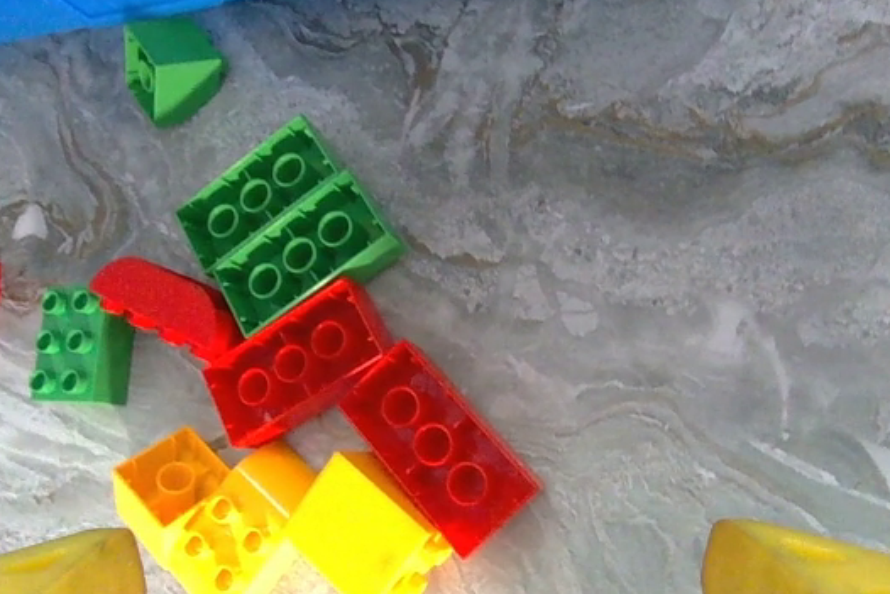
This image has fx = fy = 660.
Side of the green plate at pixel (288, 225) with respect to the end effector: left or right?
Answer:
Left.
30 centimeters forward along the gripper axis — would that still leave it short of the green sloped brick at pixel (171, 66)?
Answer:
No.
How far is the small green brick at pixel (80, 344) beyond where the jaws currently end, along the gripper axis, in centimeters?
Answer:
15.8 centimeters.
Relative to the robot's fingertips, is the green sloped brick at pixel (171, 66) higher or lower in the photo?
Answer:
Higher.
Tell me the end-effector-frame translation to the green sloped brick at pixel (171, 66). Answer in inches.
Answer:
Left by 3.9 inches / up by 1.8 inches / forward by 8.4 inches.
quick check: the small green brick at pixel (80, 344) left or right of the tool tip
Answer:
Left.
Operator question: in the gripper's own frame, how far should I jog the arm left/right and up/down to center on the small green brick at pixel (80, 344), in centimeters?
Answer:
Left by 13.2 centimeters / down by 5.1 centimeters.
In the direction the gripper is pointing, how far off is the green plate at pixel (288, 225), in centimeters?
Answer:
16.3 centimeters.
